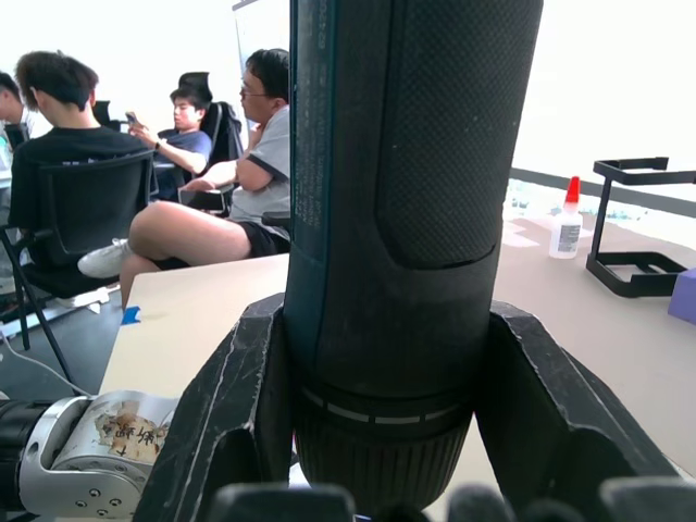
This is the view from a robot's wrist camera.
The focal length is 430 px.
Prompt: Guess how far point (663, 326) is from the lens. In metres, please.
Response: 0.442 metres.

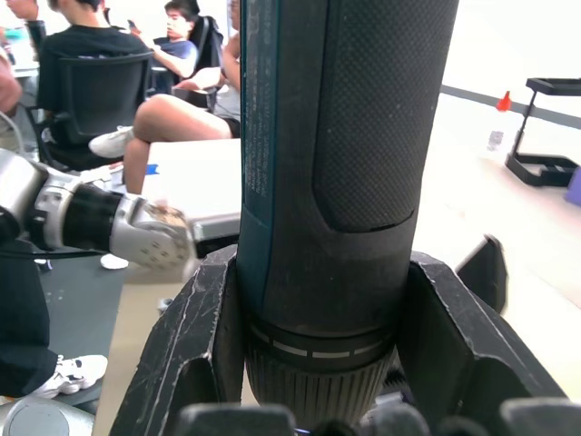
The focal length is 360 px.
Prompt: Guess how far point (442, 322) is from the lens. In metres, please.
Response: 0.065 metres.

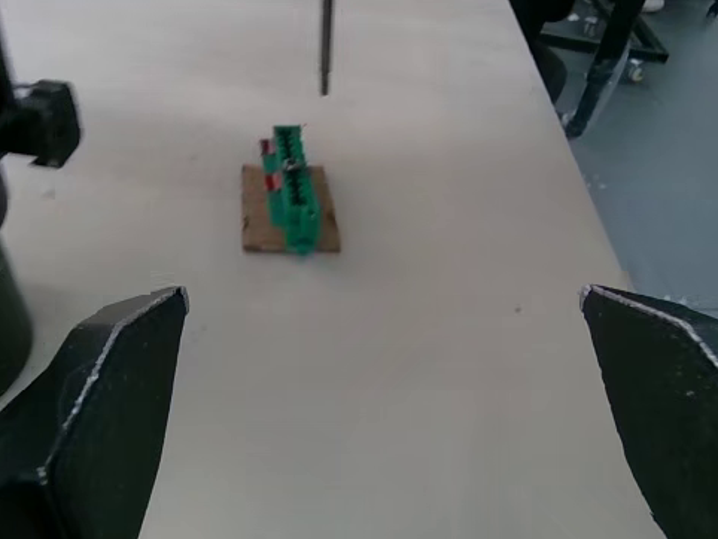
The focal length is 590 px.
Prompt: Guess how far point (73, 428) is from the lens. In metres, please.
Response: 0.059 metres.

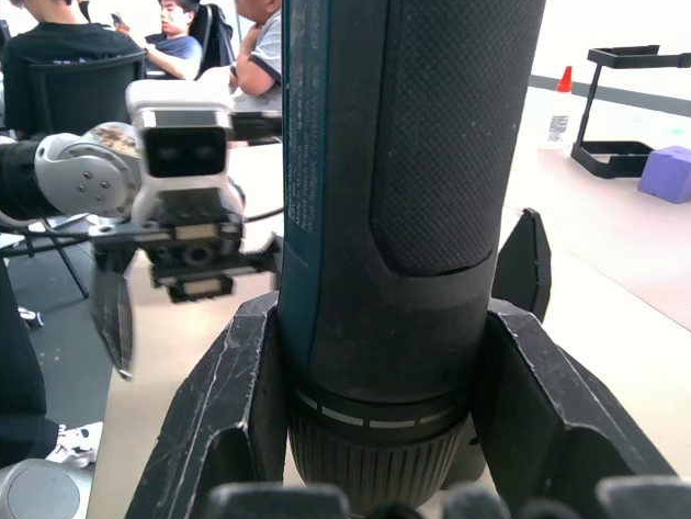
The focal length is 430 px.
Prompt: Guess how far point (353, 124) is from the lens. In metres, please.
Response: 0.057 metres.

